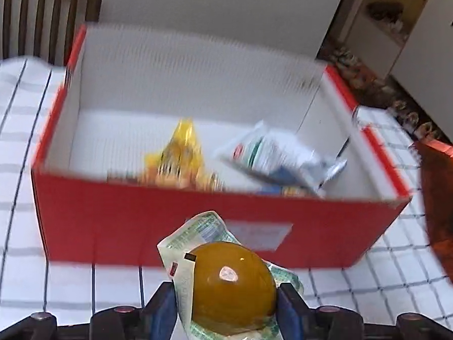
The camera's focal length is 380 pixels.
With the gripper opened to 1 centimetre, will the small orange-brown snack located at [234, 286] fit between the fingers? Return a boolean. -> false
